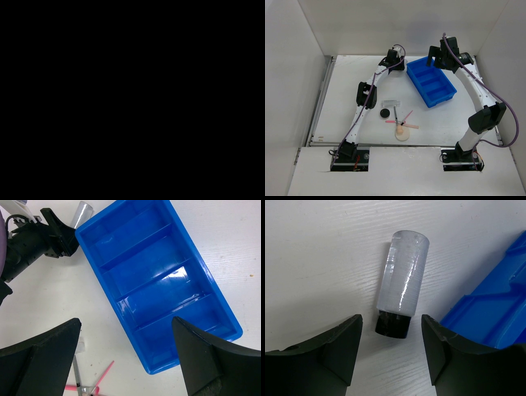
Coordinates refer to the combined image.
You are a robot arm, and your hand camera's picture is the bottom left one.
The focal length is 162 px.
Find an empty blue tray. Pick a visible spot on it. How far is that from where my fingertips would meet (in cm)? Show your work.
Where the fingertips would meet: pixel (125, 319), depth ≈ 14.9 cm
Empty blue tray: pixel (211, 279), depth ≈ 29.1 cm
Ahead = object depth - fingertip depth = 29.1 - 14.9 = 14.2 cm
Right of the fingertips ≈ 15.2 cm
Down from the fingertips ≈ -5.4 cm
Distance = sqrt(ahead^2 + right^2 + down^2) = sqrt(14.2^2 + 15.2^2 + (-5.4)^2) = 21.5 cm
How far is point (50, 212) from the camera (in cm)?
30.4
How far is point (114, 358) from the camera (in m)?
0.43
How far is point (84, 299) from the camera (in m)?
0.44
